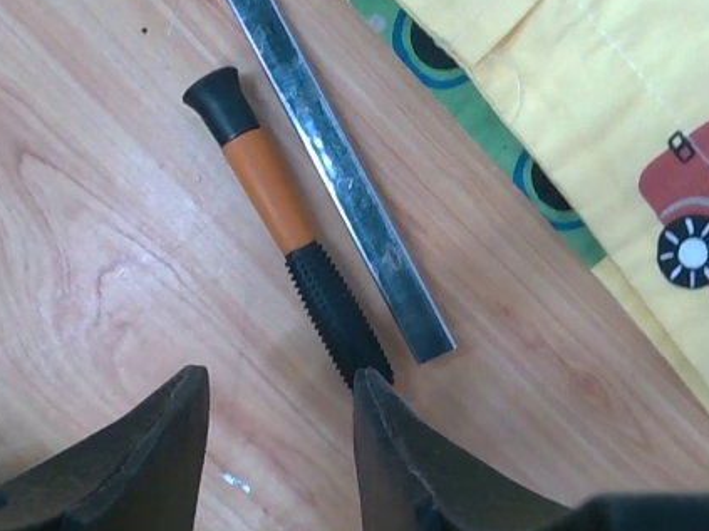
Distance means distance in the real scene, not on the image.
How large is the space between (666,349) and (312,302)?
91 mm

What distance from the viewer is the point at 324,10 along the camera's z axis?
171 mm

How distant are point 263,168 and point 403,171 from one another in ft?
0.119

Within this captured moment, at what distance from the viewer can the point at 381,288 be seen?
0.562ft

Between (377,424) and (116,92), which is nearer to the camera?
(377,424)

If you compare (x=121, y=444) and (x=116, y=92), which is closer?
(x=121, y=444)

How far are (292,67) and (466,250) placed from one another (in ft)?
0.213

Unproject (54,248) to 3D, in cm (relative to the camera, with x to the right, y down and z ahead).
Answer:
(-8.6, -0.5, 18.1)

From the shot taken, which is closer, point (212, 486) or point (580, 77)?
point (580, 77)

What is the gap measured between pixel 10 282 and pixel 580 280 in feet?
0.520

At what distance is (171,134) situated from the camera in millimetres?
176

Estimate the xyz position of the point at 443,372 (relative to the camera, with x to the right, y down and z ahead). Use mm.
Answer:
(24, 29, 177)

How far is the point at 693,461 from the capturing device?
0.573ft

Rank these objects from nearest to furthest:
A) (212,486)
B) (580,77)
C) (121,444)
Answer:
(121,444), (580,77), (212,486)

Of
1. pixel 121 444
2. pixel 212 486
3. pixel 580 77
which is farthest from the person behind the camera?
pixel 212 486

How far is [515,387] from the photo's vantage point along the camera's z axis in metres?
0.176

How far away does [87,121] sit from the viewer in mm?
177

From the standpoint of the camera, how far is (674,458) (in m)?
0.175

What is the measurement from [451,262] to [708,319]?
64mm

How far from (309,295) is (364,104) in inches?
2.04

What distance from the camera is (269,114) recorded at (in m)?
0.174

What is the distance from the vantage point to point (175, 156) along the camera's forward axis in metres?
0.177

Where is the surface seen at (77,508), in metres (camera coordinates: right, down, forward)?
(-0.031, 0.027, 0.069)
